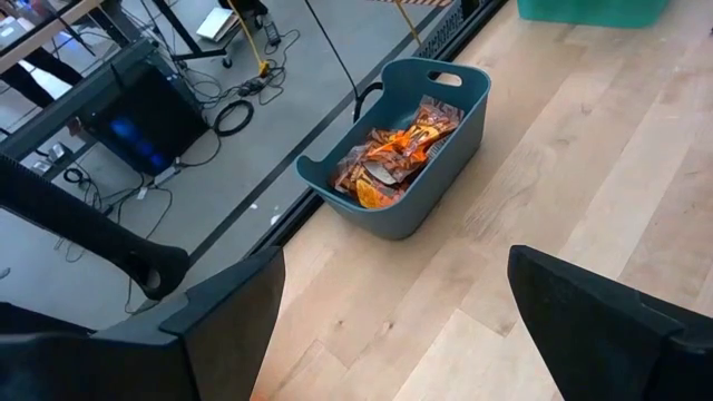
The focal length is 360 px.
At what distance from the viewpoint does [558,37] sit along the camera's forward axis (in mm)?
486

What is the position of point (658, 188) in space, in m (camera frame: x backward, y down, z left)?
(-0.326, -0.014, -0.274)

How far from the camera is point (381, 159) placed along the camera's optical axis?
38.7 cm

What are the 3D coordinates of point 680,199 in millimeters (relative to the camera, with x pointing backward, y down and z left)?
(-315, -4, -283)

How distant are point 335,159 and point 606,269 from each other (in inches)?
11.56

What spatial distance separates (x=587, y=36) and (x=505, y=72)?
4.49 inches

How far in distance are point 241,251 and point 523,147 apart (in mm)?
1467

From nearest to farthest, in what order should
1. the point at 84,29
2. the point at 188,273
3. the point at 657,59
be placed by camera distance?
the point at 657,59 → the point at 188,273 → the point at 84,29

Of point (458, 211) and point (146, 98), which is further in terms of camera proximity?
point (146, 98)

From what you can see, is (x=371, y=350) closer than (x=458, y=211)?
Yes

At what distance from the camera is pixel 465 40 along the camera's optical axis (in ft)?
1.78

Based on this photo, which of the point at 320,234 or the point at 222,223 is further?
the point at 222,223

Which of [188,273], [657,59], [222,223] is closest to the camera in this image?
[657,59]

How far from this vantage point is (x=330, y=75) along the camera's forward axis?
226.8 centimetres

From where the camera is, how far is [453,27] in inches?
23.35

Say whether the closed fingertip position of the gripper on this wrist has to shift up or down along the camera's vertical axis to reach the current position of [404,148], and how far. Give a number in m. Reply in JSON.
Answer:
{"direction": "up", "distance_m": 0.082}

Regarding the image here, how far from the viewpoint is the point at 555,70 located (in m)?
0.45

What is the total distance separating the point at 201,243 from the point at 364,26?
1.81 metres

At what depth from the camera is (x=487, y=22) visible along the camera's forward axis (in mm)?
557

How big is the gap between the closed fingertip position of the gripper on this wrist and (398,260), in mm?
269

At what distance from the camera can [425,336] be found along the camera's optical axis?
32.2 cm

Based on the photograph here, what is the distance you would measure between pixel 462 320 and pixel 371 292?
0.302 feet

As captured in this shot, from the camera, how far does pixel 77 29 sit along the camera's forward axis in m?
2.42

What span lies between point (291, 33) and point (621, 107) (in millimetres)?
2808

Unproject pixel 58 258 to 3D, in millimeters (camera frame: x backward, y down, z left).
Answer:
(-2095, 323, 1763)

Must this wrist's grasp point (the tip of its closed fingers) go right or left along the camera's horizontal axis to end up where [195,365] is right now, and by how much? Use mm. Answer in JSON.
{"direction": "left", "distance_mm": 39}

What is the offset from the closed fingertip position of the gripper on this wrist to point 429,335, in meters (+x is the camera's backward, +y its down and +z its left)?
(-0.211, 0.098, -0.052)
